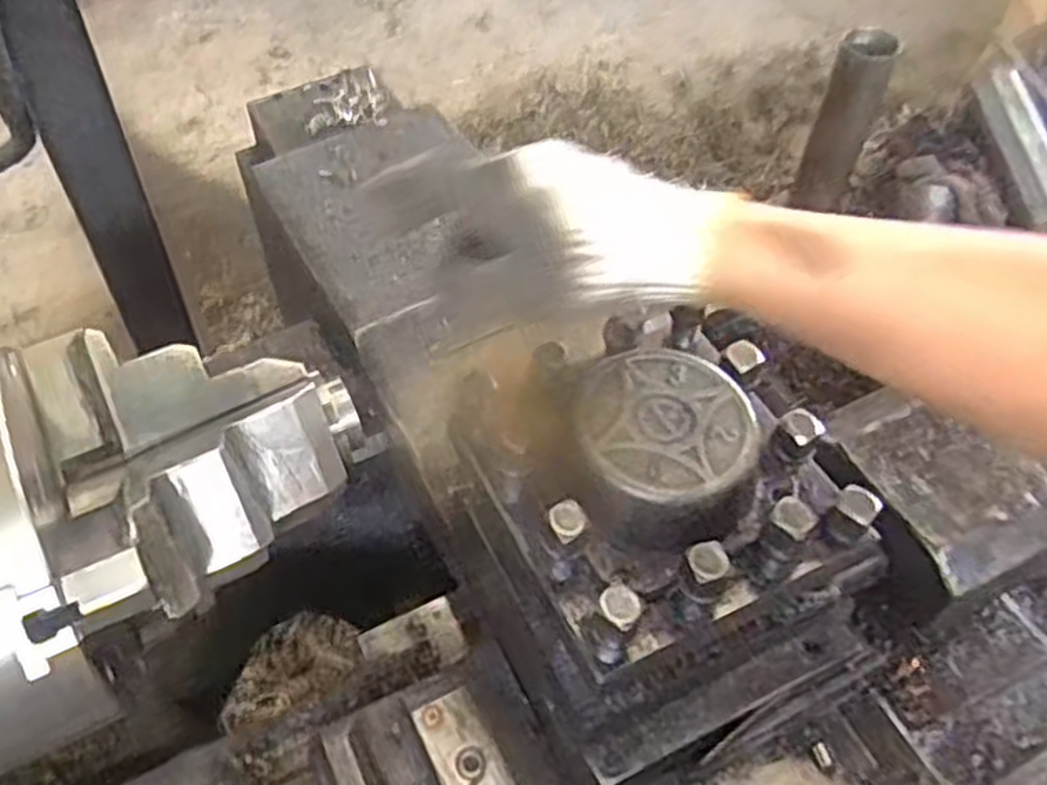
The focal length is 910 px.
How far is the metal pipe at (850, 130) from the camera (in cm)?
81.5
